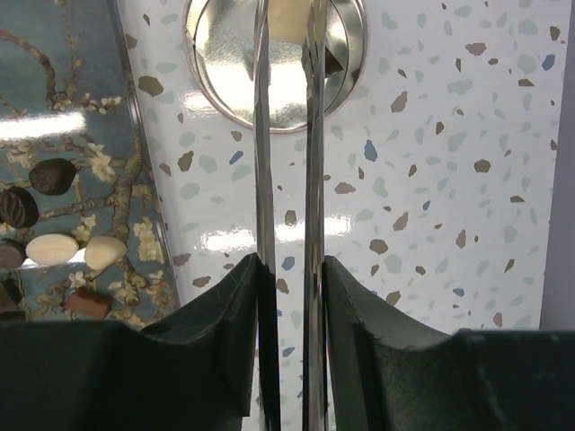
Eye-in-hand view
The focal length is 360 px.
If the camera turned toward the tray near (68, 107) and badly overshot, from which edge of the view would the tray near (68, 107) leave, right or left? right
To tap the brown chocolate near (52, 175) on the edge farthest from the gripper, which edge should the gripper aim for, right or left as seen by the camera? left
